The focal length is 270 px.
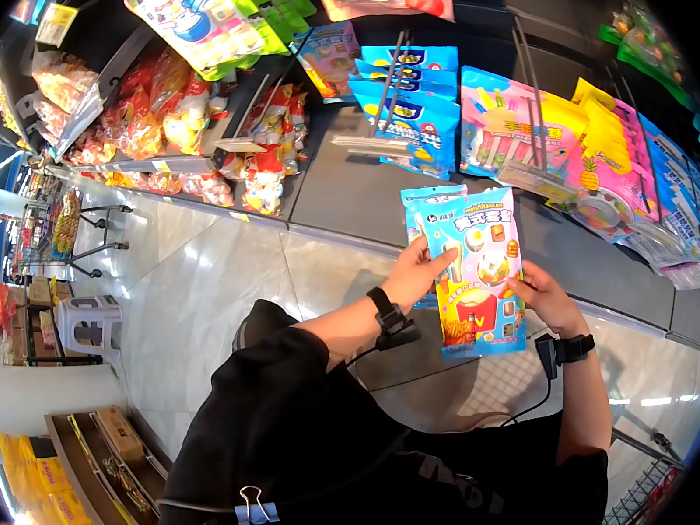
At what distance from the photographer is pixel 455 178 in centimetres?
57.3

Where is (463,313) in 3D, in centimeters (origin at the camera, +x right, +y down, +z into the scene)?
(18.2, 8.1, 39.7)

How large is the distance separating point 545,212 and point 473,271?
0.32m

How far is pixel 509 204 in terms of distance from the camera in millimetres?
359

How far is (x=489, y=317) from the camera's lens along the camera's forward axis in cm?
38.5

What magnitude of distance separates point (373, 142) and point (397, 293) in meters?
0.21

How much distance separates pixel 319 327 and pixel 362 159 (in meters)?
0.47

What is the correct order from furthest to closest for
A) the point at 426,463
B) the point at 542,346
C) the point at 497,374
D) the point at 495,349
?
the point at 497,374 → the point at 495,349 → the point at 542,346 → the point at 426,463

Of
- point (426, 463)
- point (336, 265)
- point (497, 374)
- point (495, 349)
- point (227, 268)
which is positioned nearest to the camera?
point (426, 463)

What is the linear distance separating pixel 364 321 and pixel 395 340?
0.236 feet

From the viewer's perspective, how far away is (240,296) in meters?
0.97

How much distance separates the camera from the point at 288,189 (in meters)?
0.73

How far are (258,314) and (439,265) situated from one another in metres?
0.30

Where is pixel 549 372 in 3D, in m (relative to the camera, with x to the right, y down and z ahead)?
(0.311, 0.166, 0.300)

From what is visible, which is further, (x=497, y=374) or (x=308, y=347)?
(x=497, y=374)

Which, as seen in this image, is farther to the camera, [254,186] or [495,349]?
[254,186]

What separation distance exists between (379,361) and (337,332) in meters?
0.48

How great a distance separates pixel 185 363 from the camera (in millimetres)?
1074

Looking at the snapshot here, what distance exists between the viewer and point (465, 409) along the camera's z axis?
0.64 metres

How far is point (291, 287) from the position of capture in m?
0.89

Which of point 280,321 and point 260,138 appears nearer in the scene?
point 280,321

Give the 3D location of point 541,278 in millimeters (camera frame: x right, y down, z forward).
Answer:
(293, 23, 331)

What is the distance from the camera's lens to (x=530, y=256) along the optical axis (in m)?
0.52
